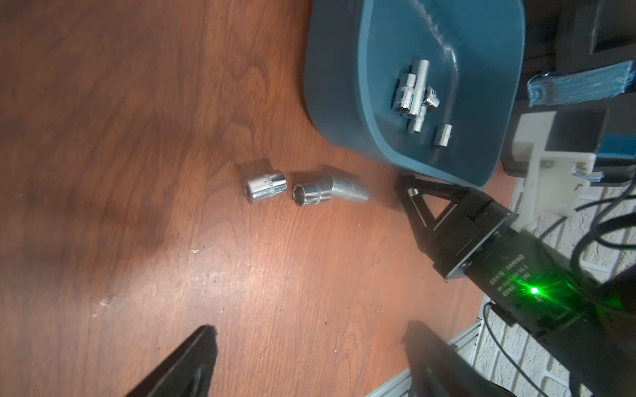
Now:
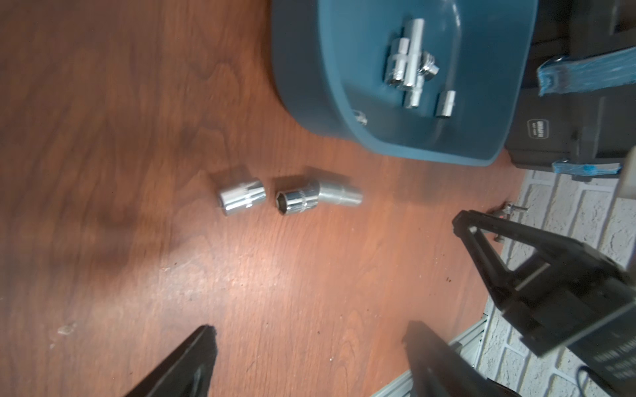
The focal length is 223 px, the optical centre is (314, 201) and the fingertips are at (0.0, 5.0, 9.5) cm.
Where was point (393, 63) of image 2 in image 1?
[401, 94]
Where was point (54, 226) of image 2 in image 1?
[104, 205]
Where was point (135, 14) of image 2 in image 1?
[184, 20]
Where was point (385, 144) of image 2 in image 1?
[395, 152]
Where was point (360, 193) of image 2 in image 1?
[367, 190]
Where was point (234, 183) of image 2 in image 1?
[258, 174]
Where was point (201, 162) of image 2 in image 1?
[230, 154]
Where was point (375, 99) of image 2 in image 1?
[383, 117]
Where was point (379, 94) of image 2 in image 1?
[387, 118]
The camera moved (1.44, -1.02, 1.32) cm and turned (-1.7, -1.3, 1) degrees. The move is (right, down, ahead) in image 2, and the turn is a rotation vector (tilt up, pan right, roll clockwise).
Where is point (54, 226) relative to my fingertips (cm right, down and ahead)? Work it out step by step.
Same point in image 1: (104, 205)
Lens distortion: small
Without the rotation = (104, 205) rotated by (1.7, 1.3, -1) degrees = (113, 202)
Disparity in x = 113 - 54 = 59 px
Pixels from centre = 113 - 314 = -201 px
Depth = (focal length * move right - pixels from centre * move ahead) / disparity = (223 * 1.44 - (-201) * 1.32) / 59 = (321.12 - (-265.32)) / 59 = 586.44 / 59 = 9.9 cm
Right of the camera = (x - centre x) * depth / focal length = (54 - 314) * 9.9 / 223 = -11.5 cm
Down from the camera = (y - centre y) * depth / focal length = (226 - 201) * 9.9 / 223 = 1.1 cm
From the fingertips = (right, down, depth) - fingertips = (-11.5, 1.1, 9.9) - (0.0, 5.0, 9.5) = (-11.5, -3.9, 0.4) cm
Between the fingers? no
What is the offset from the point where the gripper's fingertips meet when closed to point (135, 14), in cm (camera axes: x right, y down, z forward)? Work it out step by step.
Same point in image 1: (184, 20)
Lens distortion: small
Without the rotation = (184, 20) rotated by (1.7, 1.3, -1) degrees = (184, 14)
Disparity in x = 184 - 135 = 49 px
Pixels from centre = 184 - 314 = -130 px
Depth = (focal length * move right - pixels from centre * move ahead) / disparity = (223 * 1.44 - (-130) * 1.32) / 49 = (321.12 - (-171.6)) / 49 = 492.72 / 49 = 10.1 cm
Right of the camera ~ -8.1 cm
Down from the camera ~ -8.0 cm
From the fingertips = (right, down, depth) - fingertips = (-8.1, -8.0, 10.1) - (0.0, 5.0, 9.5) = (-8.1, -13.0, 0.6) cm
Between the fingers? no
